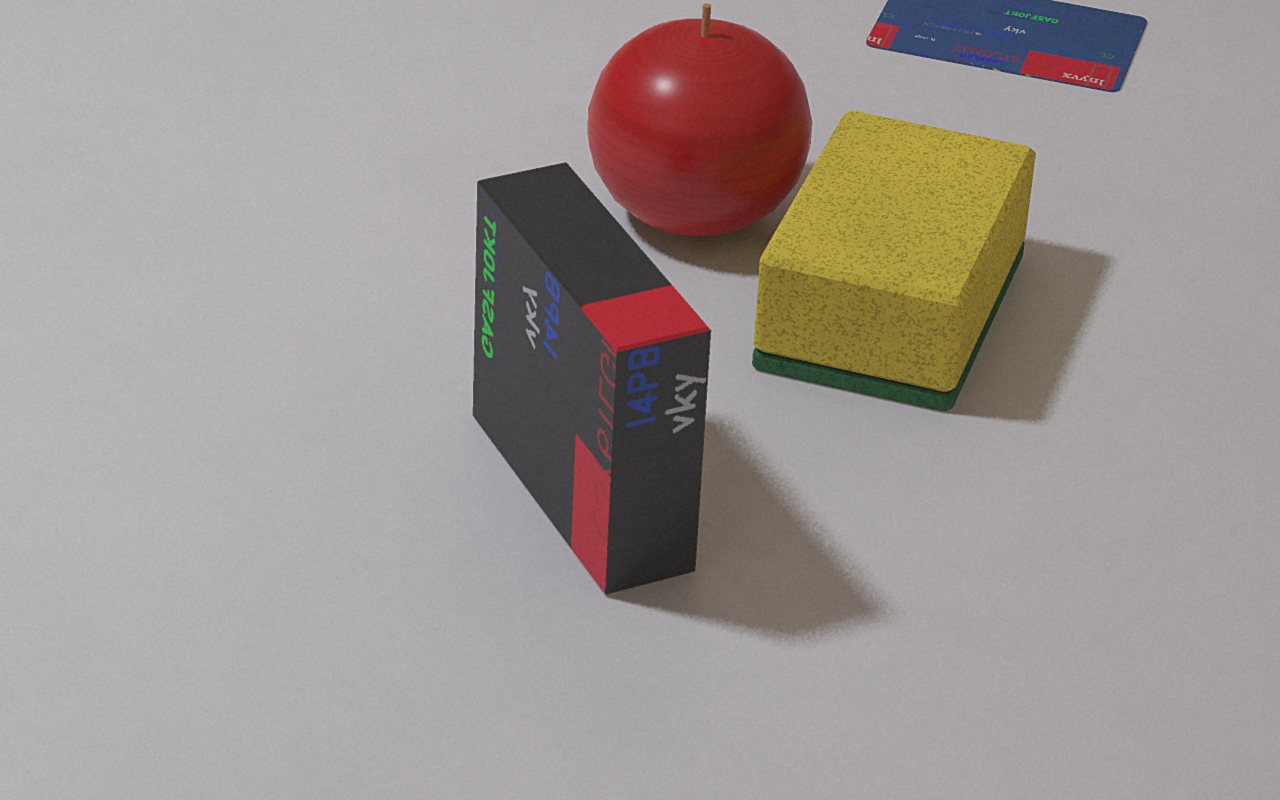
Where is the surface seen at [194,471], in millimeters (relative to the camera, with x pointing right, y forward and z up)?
(-121, 943, -19)

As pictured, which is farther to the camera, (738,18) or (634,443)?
(738,18)

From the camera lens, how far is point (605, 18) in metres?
1.163

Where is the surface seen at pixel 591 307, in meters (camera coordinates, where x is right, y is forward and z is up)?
(-0.012, 0.876, 0.023)

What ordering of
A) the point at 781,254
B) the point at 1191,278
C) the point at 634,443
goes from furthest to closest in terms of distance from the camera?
the point at 1191,278 → the point at 781,254 → the point at 634,443

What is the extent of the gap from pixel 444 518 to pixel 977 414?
0.521ft

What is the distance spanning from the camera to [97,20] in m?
1.147

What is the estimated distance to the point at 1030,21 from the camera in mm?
1173

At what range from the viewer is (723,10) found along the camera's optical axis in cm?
117.1

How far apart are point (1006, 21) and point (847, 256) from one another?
8.85 inches

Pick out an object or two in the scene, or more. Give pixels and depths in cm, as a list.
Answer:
- sponge [893, 260]: 97.5 cm
- box [589, 376]: 88.2 cm

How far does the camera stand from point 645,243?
1.048 meters

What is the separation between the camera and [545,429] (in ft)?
3.015

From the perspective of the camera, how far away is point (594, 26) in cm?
115.8

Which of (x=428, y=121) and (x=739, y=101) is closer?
(x=739, y=101)

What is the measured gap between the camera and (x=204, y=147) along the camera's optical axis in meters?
1.083

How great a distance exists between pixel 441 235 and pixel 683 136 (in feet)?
0.278

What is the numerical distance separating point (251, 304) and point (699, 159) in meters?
0.137
